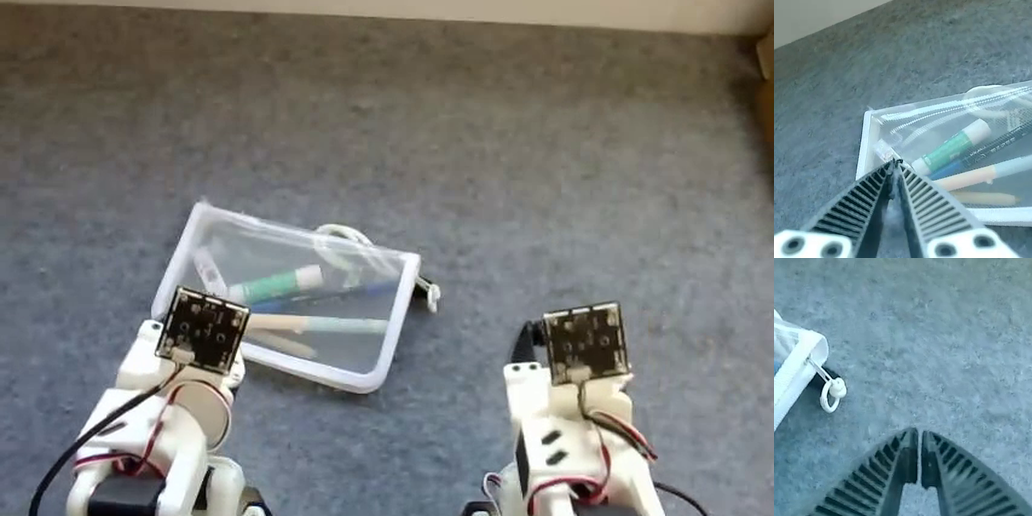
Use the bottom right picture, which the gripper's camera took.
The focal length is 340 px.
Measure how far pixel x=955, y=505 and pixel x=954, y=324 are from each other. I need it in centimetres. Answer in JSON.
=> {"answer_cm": 22.9}
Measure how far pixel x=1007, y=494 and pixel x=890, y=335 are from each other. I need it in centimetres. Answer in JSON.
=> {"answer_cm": 21.3}
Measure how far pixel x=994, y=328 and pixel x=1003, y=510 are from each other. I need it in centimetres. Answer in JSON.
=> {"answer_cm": 23.8}
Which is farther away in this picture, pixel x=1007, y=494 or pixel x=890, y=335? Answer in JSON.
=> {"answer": "pixel x=890, y=335"}
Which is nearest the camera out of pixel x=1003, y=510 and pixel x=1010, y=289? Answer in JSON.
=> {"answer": "pixel x=1003, y=510"}
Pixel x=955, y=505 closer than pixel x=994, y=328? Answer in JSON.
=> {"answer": true}
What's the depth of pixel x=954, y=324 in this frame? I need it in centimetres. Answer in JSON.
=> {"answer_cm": 30.0}
